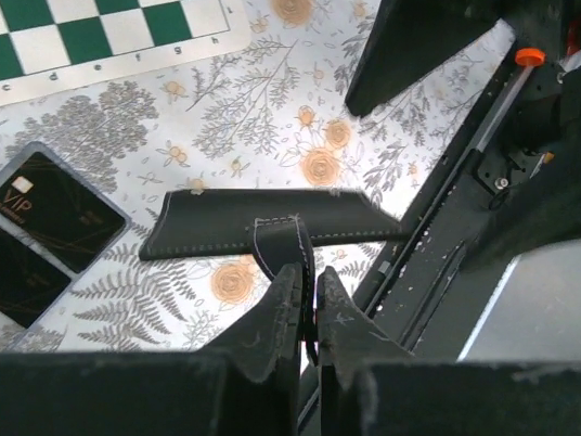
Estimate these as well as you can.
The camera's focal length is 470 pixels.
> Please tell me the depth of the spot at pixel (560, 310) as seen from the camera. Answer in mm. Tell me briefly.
It's 579 mm away.
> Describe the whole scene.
A dark gripper is holding a black, stitched, leather-like item over a surface with a floral and leaf pattern. A green and white checkered board lies at the upper left, with dark cards below it at the left edge. Black mechanical parts with a bright orange piece are visible on the right.
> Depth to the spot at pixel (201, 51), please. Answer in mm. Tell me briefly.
Maybe 450 mm.
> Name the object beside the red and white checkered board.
The checkered board is green and white, not red.
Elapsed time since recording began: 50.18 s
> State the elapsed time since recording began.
50.18 s
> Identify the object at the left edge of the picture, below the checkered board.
It is a pair of dark cards with a lighter border, one of which reads "VIP".
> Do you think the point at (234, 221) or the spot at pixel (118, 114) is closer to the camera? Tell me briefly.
I'd say the point at (234, 221).
